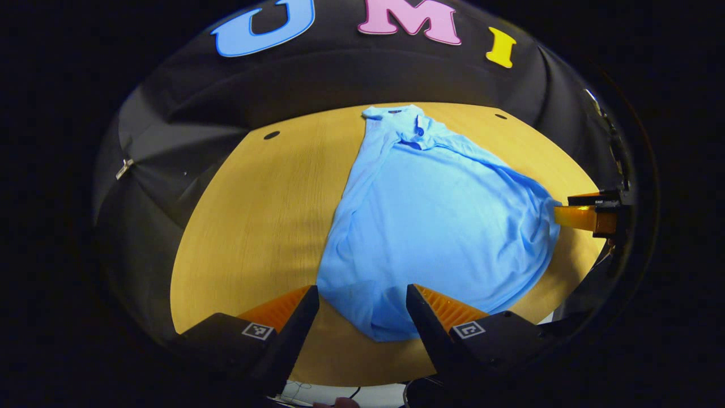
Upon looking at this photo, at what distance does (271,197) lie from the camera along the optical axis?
0.28 m

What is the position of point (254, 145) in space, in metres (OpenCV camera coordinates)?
(-0.328, -0.216, 0.452)

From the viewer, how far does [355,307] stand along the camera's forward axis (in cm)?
14.9

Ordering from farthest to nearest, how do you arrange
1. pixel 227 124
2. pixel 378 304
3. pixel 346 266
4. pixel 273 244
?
pixel 227 124 > pixel 273 244 > pixel 346 266 > pixel 378 304

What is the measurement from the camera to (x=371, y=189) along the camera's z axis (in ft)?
0.82

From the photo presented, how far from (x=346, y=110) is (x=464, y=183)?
1.589ft

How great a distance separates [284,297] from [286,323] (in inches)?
1.49

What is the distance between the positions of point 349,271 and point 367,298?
1.49 inches

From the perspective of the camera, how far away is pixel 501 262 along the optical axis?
0.15 m

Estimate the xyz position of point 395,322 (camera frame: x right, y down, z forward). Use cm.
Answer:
(3.1, 12.1, 13.6)

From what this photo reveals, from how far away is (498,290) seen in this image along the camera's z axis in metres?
0.13

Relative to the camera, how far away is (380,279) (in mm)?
168

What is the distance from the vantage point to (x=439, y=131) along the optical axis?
349 millimetres

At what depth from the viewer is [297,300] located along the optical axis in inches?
4.35

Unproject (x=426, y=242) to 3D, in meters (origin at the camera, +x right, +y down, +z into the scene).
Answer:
(0.072, 0.044, 0.189)

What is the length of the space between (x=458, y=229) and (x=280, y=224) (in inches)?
9.35

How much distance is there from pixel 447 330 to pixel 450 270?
10.9 centimetres

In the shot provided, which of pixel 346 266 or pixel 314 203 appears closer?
pixel 346 266

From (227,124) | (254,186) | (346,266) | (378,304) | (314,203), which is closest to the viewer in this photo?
(378,304)

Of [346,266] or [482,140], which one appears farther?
[482,140]

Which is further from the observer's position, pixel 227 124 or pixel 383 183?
pixel 227 124

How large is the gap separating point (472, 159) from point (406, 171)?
137 millimetres

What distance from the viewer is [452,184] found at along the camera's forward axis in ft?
0.79
